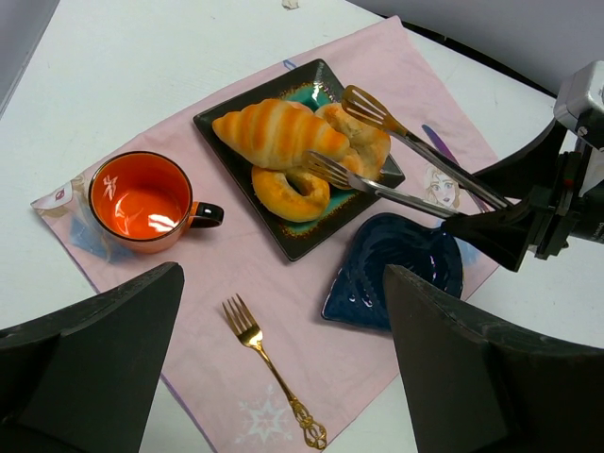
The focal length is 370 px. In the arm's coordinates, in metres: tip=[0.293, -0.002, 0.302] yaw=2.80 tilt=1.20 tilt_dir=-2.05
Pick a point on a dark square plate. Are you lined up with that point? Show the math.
Dark square plate: pixel (311, 85)
Where the gripper would land, going straight down: (206, 314)
Gap right in the image ≈ 0.111 m
Gap up in the image ≈ 0.299 m
Image right, in the arm's axes = (cos(yaw), sin(yaw)) = (cos(2.80), sin(2.80)) = (-0.942, 0.335)
Image up, in the arm's axes = (-sin(yaw), cos(yaw)) = (-0.335, -0.942)
Move = gap right × image right + gap up × image up = 0.111 × (-0.942, 0.335) + 0.299 × (-0.335, -0.942) = (-0.205, -0.244) m
Goal = tip + move = (0.293, -0.002) + (-0.205, -0.244) = (0.088, -0.246) m
Distance to move = √((-0.205)² + (-0.244)²) = 0.319 m
Lined up (within 0.02 m)? 0.319 ≥ 0.02, so no
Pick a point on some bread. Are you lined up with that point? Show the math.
Bread: pixel (271, 132)
Where the gripper would land, going straight down: (206, 314)
Gap right in the image ≈ 0.043 m
Gap up in the image ≈ 0.180 m
Image right, in the arm's axes = (cos(yaw), sin(yaw)) = (cos(2.80), sin(2.80)) = (-0.942, 0.335)
Image up, in the arm's axes = (-sin(yaw), cos(yaw)) = (-0.335, -0.942)
Move = gap right × image right + gap up × image up = 0.043 × (-0.942, 0.335) + 0.180 × (-0.335, -0.942) = (-0.101, -0.155) m
Goal = tip + move = (0.293, -0.002) + (-0.101, -0.155) = (0.192, -0.157) m
Distance to move = √((-0.101)² + (-0.155)²) = 0.185 m
Lined up (within 0.02 m)? 0.185 ≥ 0.02, so no
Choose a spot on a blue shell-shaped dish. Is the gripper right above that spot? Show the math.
Blue shell-shaped dish: pixel (389, 240)
Where the gripper would land, going straight down: (206, 314)
Gap right in the image ≈ 0.219 m
Gap up in the image ≈ 0.097 m
Image right, in the arm's axes = (cos(yaw), sin(yaw)) = (cos(2.80), sin(2.80)) = (-0.942, 0.335)
Image up, in the arm's axes = (-sin(yaw), cos(yaw)) = (-0.335, -0.942)
Move = gap right × image right + gap up × image up = 0.219 × (-0.942, 0.335) + 0.097 × (-0.335, -0.942) = (-0.239, -0.018) m
Goal = tip + move = (0.293, -0.002) + (-0.239, -0.018) = (0.054, -0.020) m
Distance to move = √((-0.239)² + (-0.018)²) = 0.240 m
Lined up (within 0.02 m)? 0.240 ≥ 0.02, so no
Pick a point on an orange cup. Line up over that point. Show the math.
Orange cup: pixel (142, 202)
Where the gripper would land, going straight down: (206, 314)
Gap right in the image ≈ -0.080 m
Gap up in the image ≈ 0.117 m
Image right, in the arm's axes = (cos(yaw), sin(yaw)) = (cos(2.80), sin(2.80)) = (-0.942, 0.335)
Image up, in the arm's axes = (-sin(yaw), cos(yaw)) = (-0.335, -0.942)
Move = gap right × image right + gap up × image up = -0.080 × (-0.942, 0.335) + 0.117 × (-0.335, -0.942) = (0.036, -0.137) m
Goal = tip + move = (0.293, -0.002) + (0.036, -0.137) = (0.329, -0.139) m
Distance to move = √(0.036² + (-0.137)²) = 0.142 m
Lined up before moving (within 0.02 m)? 0.142 ≥ 0.02, so no
